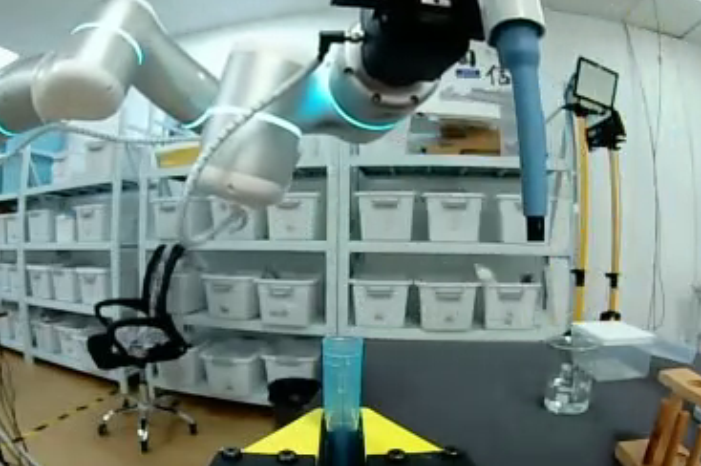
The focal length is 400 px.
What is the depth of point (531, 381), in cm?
52.2
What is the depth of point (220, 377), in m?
2.058
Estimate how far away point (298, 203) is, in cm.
197.4
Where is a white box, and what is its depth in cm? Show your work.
Pixel: (453, 211)
Opposite edges: (428, 217), (480, 217)
Apparent size = 480 - 428 = 52 px
Actual size ≈ 25.0 cm
Depth = focal length · actual size / apparent size = 400 · 25.0 / 52 = 192.3 cm
